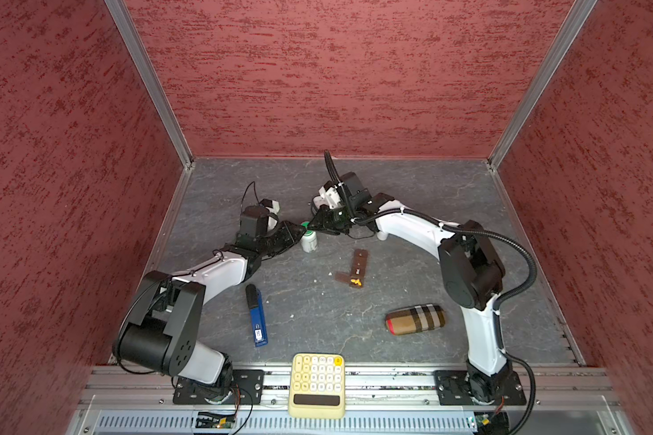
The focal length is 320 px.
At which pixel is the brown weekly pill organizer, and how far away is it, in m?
(355, 278), 0.926 m
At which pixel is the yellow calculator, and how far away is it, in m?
(317, 384), 0.743 m
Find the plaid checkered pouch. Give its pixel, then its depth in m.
(409, 320), 0.828 m
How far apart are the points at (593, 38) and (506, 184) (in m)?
0.542
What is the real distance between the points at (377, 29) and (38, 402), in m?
1.140
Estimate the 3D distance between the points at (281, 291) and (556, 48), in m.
1.033
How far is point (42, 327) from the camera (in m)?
0.640
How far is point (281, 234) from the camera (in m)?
0.822
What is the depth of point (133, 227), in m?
0.940
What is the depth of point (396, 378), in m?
0.780
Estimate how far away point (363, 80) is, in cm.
100.0
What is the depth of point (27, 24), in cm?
60.3
